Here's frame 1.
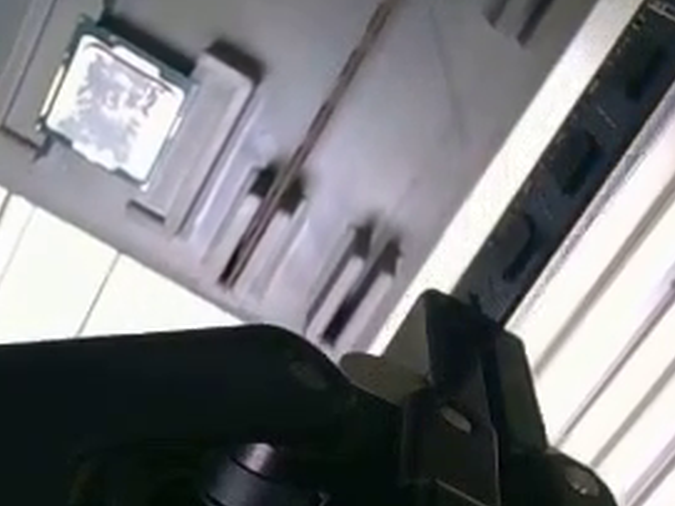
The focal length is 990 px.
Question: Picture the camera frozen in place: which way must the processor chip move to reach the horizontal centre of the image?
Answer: Right

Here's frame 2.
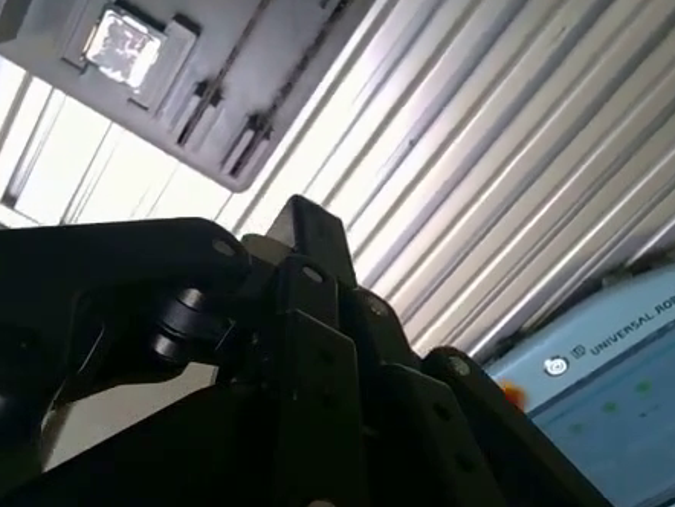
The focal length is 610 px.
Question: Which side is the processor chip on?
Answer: Left

